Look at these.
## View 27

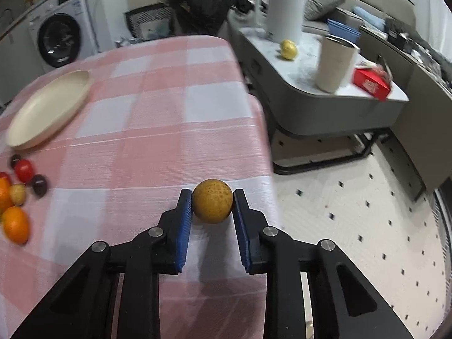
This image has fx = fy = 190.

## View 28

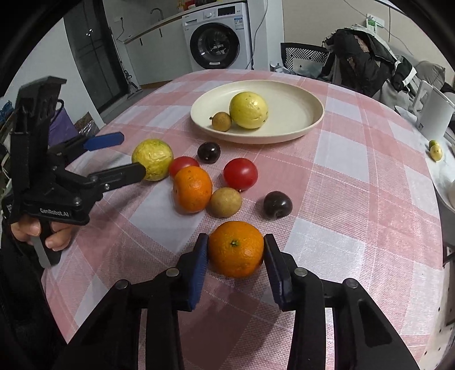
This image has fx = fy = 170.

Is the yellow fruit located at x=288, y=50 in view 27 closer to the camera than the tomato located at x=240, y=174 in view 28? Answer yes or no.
No.

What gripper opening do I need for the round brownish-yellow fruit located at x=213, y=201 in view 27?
23mm.

